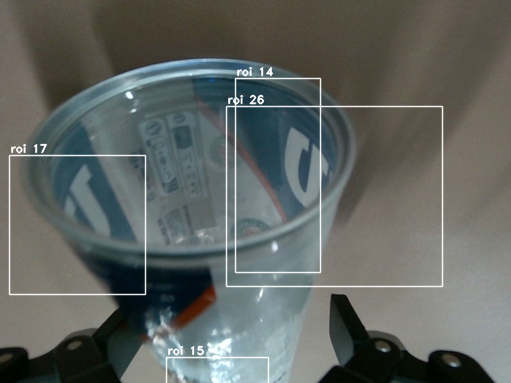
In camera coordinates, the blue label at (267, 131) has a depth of 5.2 inches.
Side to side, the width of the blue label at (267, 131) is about 1.3 inches.
